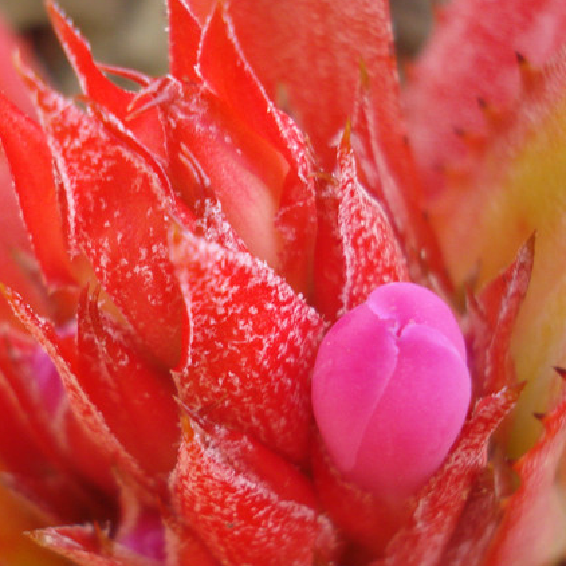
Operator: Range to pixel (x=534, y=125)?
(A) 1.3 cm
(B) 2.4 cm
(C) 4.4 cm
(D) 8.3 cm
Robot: (D)
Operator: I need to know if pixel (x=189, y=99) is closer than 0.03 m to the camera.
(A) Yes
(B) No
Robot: (B)
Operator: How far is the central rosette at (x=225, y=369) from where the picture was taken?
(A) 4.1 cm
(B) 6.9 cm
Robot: (B)
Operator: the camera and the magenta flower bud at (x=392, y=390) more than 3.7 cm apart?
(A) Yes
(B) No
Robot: (A)
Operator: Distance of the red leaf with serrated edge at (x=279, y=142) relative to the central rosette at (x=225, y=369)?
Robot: 1.2 cm
